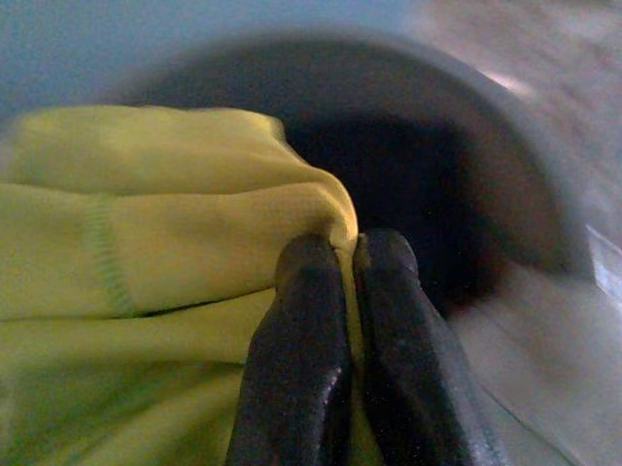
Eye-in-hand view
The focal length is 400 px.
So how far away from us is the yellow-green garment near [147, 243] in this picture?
about 9.5 centimeters
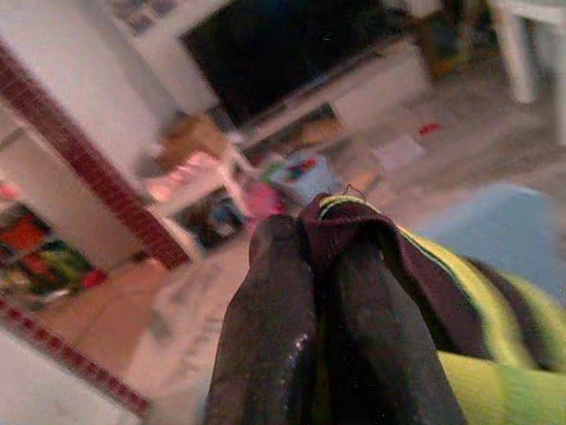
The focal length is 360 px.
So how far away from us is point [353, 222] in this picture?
about 7.4 centimeters
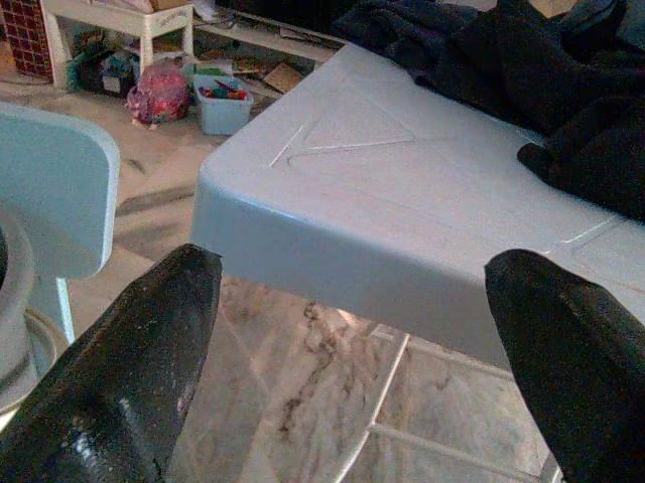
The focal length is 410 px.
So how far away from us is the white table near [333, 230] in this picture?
about 17.1 centimeters
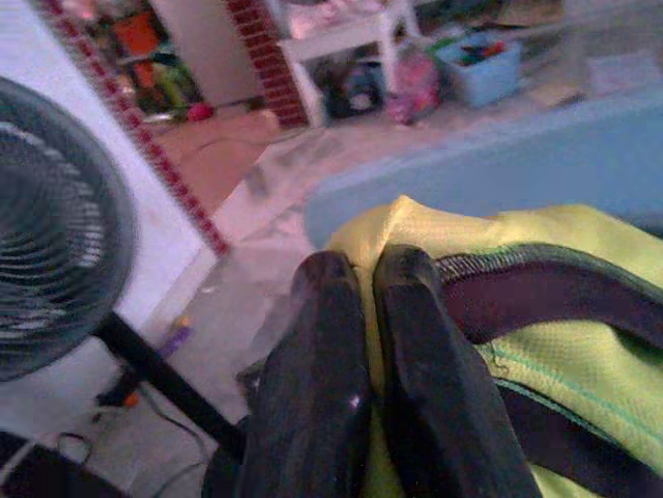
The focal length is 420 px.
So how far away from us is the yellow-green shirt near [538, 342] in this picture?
about 10.5 centimeters
